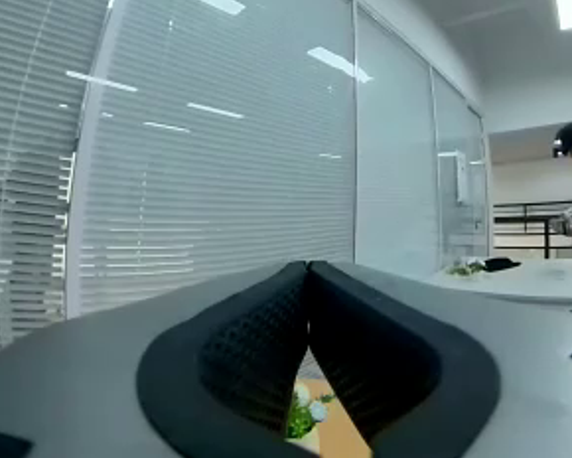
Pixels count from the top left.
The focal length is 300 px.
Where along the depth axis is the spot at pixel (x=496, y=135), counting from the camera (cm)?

~349.5 cm.

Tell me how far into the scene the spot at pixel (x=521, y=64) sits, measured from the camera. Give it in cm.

~304.1 cm.

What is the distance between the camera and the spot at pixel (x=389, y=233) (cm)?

~171.4 cm.

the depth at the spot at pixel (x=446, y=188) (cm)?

~236.8 cm.

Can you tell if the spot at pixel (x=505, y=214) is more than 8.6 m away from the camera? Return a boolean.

False

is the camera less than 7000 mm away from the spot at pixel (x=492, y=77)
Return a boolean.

True

